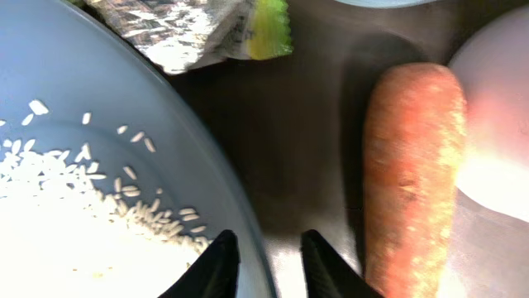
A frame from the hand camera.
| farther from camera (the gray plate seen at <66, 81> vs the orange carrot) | The gray plate |
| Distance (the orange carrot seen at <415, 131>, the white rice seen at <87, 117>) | 4.6 inches |
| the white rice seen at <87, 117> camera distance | 4.1 inches |
